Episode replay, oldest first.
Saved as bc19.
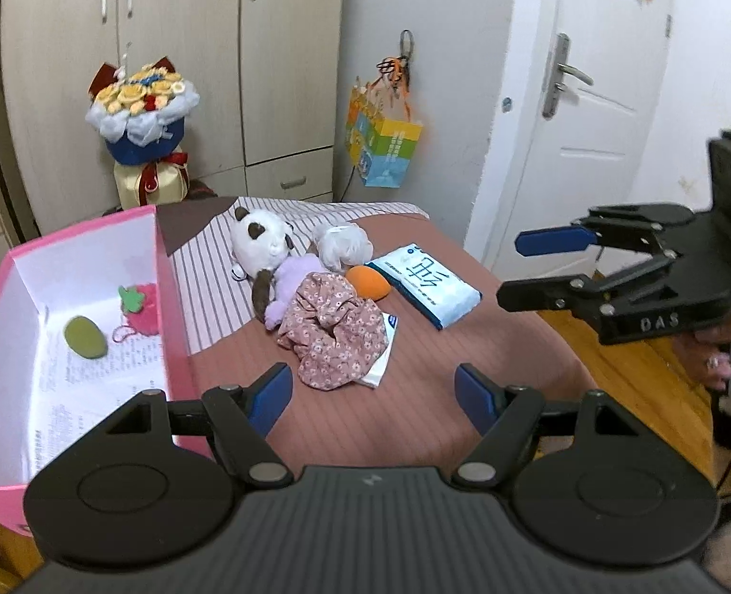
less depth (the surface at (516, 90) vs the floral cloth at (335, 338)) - the floral cloth at (335, 338)
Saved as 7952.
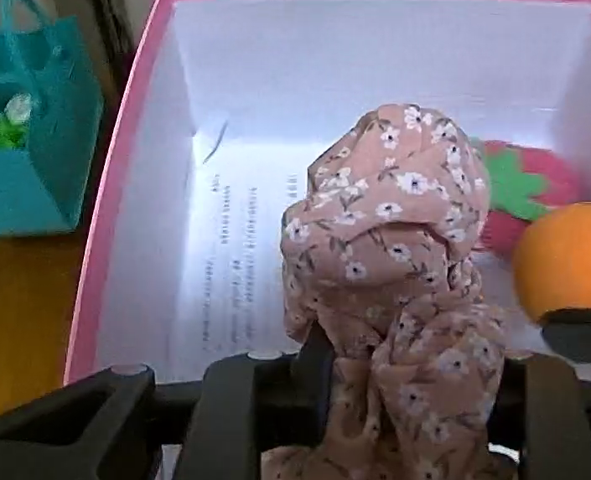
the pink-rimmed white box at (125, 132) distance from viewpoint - 20.9 cm
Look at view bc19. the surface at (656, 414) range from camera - 101.7 cm
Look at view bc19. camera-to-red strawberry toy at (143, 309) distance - 31.3 cm
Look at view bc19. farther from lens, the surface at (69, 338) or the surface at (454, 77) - the surface at (454, 77)
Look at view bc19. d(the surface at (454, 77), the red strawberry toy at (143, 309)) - 77.3 cm
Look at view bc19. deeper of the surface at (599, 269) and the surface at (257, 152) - the surface at (599, 269)
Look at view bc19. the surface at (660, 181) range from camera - 105.0 cm
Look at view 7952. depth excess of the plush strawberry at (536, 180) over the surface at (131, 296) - 6.7 cm
